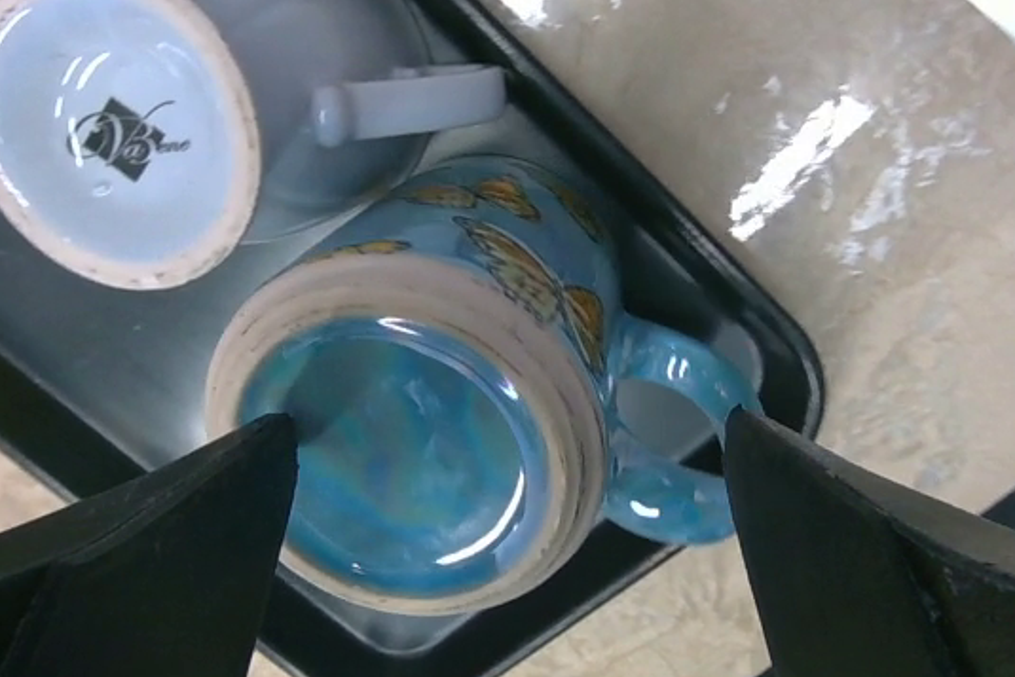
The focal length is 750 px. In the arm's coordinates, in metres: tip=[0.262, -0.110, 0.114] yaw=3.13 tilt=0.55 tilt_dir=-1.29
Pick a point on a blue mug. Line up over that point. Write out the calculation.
Blue mug: at (448, 344)
Going straight down, the gripper lands at: (505, 427)
Gap right in the image ≈ -0.006 m
Gap up in the image ≈ 0.023 m
Image right, in the arm's axes = (cos(yaw), sin(yaw)) = (cos(3.13), sin(3.13)) = (-1.000, 0.012)
Image up, in the arm's axes = (-sin(yaw), cos(yaw)) = (-0.012, -1.000)
Move = gap right · image right + gap up · image up = -0.006 · (-1.000, 0.012) + 0.023 · (-0.012, -1.000) = (0.006, -0.023) m
Target = tip + move = (0.262, -0.110) + (0.006, -0.023) = (0.268, -0.133) m
Distance to move = √(0.006² + (-0.023)²) = 0.024 m
Lined up to begin with (within 0.02 m)? 0.024 ≥ 0.02, so no
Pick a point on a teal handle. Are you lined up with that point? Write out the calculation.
Teal handle: at (668, 501)
Going straight down, the gripper lands at: (505, 427)
Gap right in the image ≈ 0.034 m
Gap up in the image ≈ -0.028 m
Image right, in the arm's axes = (cos(yaw), sin(yaw)) = (cos(3.13), sin(3.13)) = (-1.000, 0.012)
Image up, in the arm's axes = (-sin(yaw), cos(yaw)) = (-0.012, -1.000)
Move = gap right · image right + gap up · image up = 0.034 · (-1.000, 0.012) + (-0.028) · (-0.012, -1.000) = (-0.034, 0.028) m
Target = tip + move = (0.262, -0.110) + (-0.034, 0.028) = (0.228, -0.082) m
Distance to move = √((-0.034)² + 0.028²) = 0.044 m
Lined up (within 0.02 m)? 0.044 ≥ 0.02, so no
